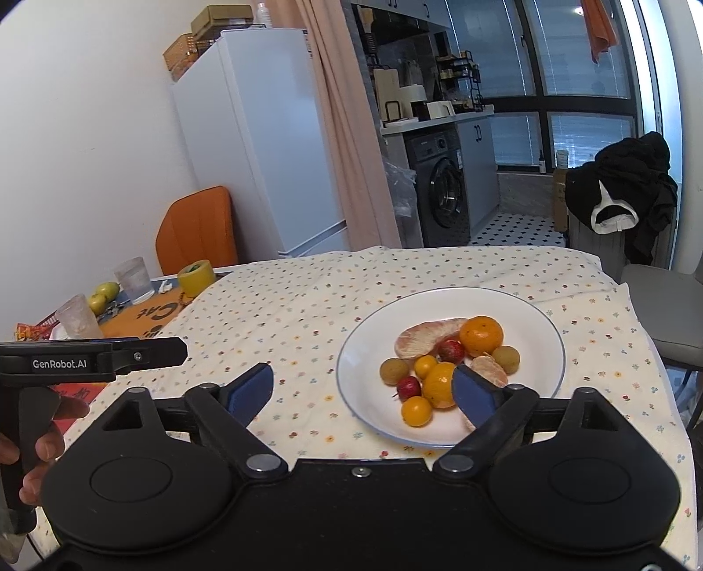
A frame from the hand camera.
### Point (505, 74) to the plate at (364, 347), how far? No need to be exact. Answer in a sentence.
My estimate is 276 cm.

### Judging by depth only, is point (172, 167) nearer to the viewer than point (239, 387)? Write 1 for yes and 0 for no.
0

### Need depth of point (475, 407) from the camera. No need to be exact. Answer in a sentence.
It's roughly 10 cm from the lens.

